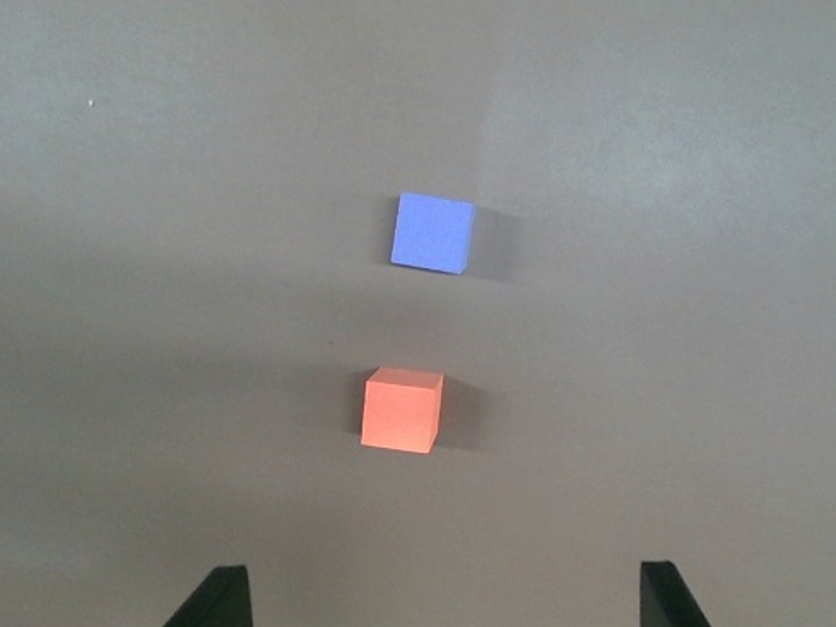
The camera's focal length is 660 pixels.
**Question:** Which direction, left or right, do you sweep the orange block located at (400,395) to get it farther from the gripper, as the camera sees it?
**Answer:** Left

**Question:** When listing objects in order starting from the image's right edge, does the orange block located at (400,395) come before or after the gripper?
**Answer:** After

